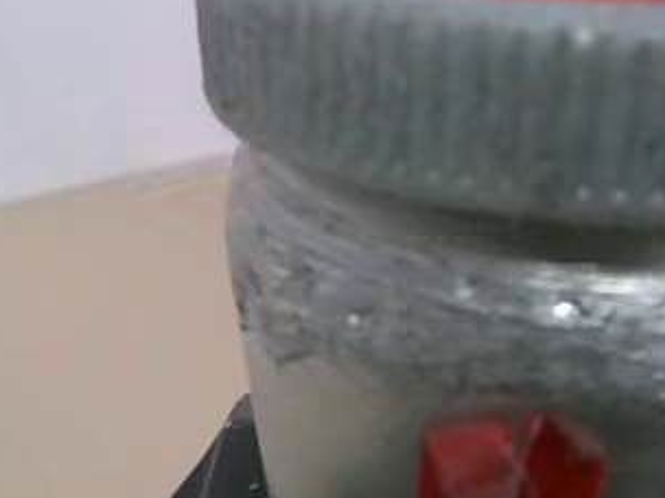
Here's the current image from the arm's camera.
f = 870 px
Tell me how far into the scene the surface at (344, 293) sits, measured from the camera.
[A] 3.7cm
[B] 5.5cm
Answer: [B]
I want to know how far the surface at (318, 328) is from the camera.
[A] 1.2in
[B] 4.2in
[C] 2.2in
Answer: [C]
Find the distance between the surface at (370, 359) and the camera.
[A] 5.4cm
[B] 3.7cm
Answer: [A]
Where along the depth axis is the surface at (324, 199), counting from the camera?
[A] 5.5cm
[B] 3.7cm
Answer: [A]
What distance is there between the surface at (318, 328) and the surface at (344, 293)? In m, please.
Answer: 0.003m.
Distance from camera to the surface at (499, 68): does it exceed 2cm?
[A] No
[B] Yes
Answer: [B]
